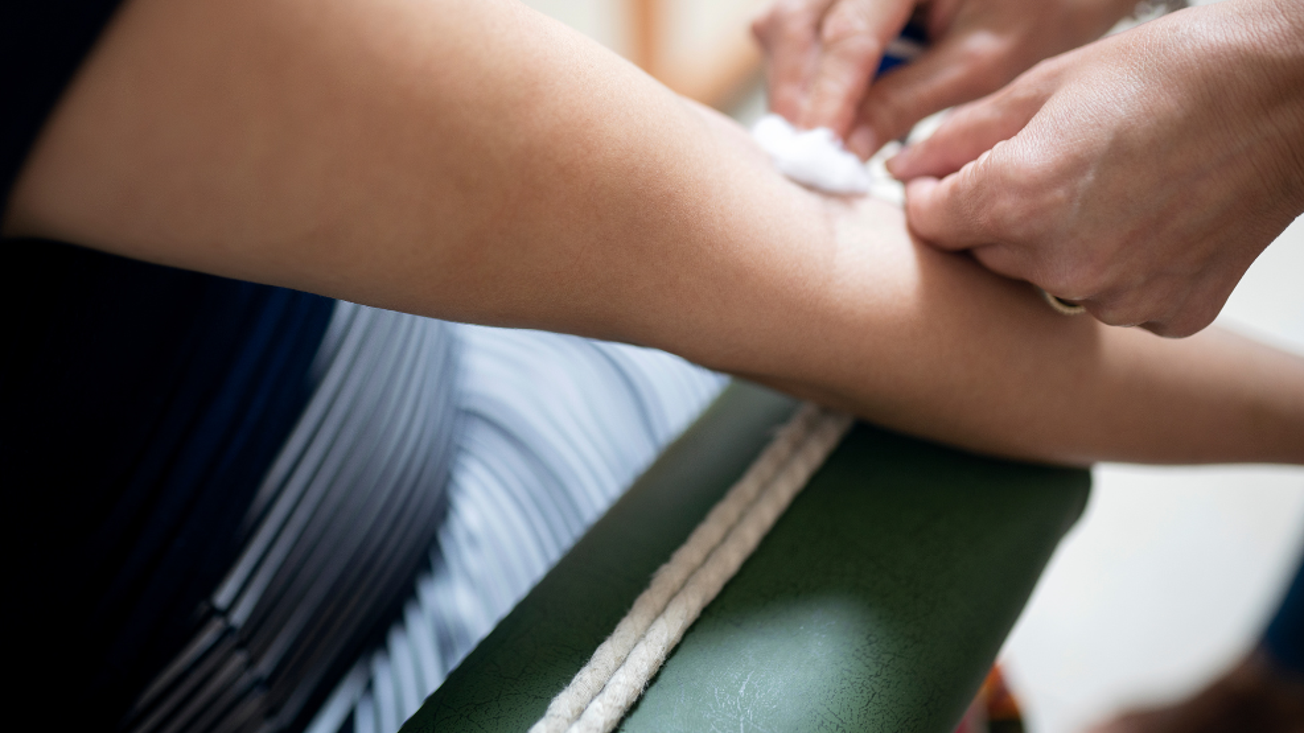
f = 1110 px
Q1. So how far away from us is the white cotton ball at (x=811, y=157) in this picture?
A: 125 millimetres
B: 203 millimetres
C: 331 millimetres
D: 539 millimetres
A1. C

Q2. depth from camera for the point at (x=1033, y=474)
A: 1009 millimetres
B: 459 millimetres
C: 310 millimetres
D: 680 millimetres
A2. C

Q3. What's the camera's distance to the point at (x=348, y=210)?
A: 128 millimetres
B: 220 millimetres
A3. B

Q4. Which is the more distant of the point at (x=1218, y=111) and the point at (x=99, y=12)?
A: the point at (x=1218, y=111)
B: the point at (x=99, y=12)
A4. A

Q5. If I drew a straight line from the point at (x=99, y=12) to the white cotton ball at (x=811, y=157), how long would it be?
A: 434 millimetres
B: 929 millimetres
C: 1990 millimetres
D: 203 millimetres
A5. D

